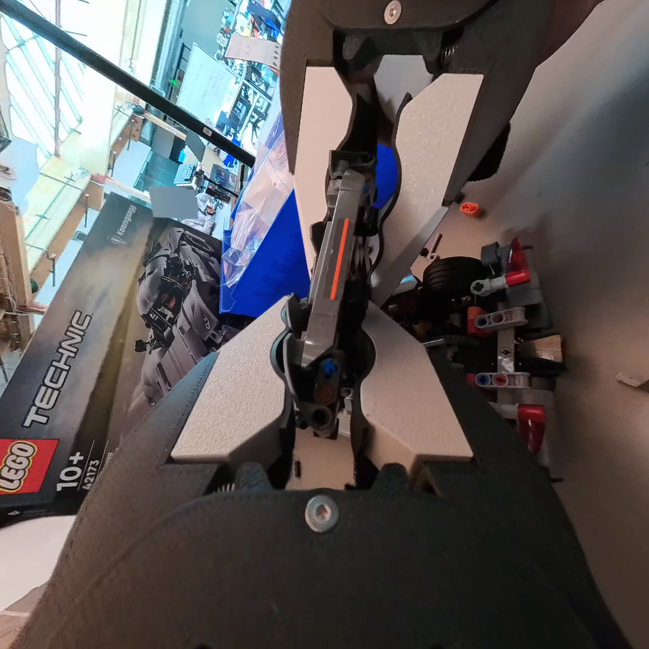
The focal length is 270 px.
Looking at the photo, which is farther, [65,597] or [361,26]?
[361,26]

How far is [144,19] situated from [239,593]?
22.103 ft

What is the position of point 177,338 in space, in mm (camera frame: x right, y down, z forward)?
(-186, 18, 346)

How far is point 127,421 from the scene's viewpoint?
0.904 feet

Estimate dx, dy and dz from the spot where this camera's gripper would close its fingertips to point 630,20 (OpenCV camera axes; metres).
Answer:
(0.186, -0.169, 0.014)

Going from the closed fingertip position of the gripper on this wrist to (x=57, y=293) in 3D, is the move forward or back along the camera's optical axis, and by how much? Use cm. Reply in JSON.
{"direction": "forward", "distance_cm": 13.8}

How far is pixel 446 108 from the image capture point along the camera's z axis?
0.10m

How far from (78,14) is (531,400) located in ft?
22.04

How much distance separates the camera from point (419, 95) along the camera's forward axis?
9.8cm

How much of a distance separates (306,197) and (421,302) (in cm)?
9.9

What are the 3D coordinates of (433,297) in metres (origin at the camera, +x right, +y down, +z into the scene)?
(0.070, -0.017, 0.174)

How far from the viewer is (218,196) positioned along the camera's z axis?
106.46 inches

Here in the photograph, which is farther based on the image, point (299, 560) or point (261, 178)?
point (261, 178)

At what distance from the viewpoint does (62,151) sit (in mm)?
4864

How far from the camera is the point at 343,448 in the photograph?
25.9 centimetres

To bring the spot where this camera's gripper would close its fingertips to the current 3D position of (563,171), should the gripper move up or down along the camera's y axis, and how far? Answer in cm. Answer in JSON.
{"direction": "up", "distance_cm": 8.2}

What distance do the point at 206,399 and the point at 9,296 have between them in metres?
7.06

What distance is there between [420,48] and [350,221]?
2.69 inches

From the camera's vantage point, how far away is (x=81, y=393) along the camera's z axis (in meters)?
0.26

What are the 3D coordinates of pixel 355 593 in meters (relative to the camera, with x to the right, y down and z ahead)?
(0.005, 0.040, 0.040)

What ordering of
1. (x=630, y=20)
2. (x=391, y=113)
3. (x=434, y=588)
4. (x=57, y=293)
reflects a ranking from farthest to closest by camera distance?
(x=57, y=293) → (x=630, y=20) → (x=391, y=113) → (x=434, y=588)

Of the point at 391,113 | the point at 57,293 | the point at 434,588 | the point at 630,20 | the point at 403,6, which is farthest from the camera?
the point at 57,293

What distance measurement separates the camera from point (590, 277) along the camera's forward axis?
0.489 feet

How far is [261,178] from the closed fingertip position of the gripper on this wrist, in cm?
21.0

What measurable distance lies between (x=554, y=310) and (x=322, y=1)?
18.3 cm

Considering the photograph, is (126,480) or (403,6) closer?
(126,480)

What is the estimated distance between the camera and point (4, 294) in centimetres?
462.4
